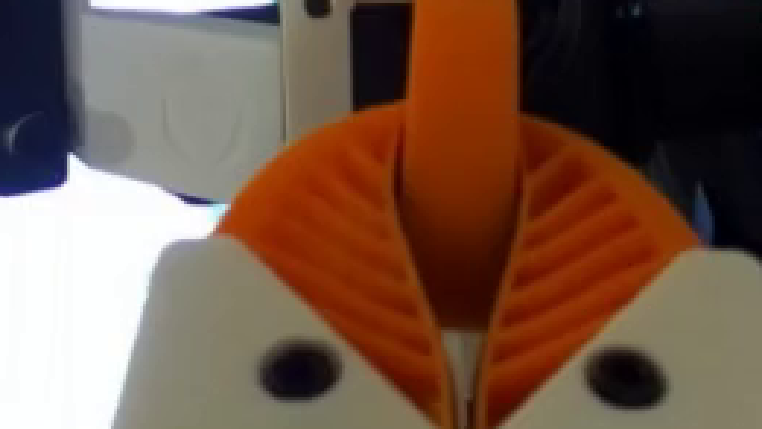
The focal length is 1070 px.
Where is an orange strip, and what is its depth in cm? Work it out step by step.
Position in the image: (462, 89)
Edge pixels: (405, 129), (521, 134)
Apparent span = √((521 - 405)² + (134 - 129)²) = 116 px
True span ≈ 1.6 cm
Depth = focal length · true span / apparent span = 1070 · 1.6 / 116 = 14.8 cm
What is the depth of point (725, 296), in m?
0.126
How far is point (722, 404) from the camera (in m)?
0.112
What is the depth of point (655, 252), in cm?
13.6
